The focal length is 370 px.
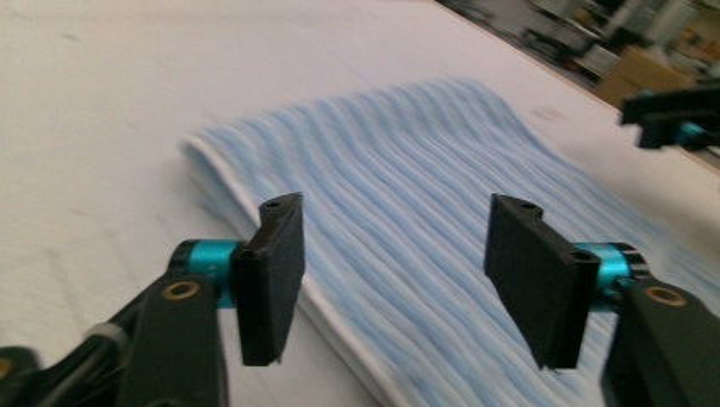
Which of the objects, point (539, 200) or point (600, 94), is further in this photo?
point (600, 94)

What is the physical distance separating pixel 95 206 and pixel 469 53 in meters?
0.444

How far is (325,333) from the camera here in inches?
5.90

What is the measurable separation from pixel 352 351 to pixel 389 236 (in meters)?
0.069

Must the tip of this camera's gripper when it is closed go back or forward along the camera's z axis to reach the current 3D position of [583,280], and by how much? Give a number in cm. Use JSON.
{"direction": "back", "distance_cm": 4.5}

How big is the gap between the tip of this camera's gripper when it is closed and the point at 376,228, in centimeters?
8.7

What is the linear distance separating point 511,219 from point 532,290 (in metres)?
0.018

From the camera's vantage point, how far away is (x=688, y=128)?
0.247 m

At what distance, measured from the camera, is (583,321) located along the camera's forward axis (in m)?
0.071

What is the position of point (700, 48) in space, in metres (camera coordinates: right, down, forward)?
(2.793, -1.277, 3.013)

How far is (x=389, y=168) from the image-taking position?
242 millimetres

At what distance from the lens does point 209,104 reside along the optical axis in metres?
0.235

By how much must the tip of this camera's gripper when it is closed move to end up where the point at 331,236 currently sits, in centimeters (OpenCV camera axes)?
(-2.4, 0.9, 7.3)

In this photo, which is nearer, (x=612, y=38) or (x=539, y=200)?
(x=539, y=200)

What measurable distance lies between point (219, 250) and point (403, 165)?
0.629ft

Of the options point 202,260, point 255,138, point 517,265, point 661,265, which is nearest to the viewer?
point 202,260

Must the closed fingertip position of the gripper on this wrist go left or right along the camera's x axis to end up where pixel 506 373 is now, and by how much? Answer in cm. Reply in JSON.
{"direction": "right", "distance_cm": 5.5}

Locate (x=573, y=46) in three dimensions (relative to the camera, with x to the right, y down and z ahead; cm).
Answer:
(187.9, -138.9, 323.0)

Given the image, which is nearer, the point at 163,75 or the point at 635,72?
the point at 163,75

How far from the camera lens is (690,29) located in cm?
302.3

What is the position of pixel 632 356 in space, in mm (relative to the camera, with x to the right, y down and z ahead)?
(48, 27, 65)

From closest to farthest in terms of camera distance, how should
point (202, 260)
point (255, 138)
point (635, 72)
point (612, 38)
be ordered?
1. point (202, 260)
2. point (255, 138)
3. point (635, 72)
4. point (612, 38)

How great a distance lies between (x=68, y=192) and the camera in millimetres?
160

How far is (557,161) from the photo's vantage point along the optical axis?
0.323 metres

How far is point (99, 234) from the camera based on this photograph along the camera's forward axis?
15.1 cm

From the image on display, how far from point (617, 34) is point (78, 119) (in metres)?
3.935

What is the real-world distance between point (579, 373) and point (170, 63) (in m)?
0.306
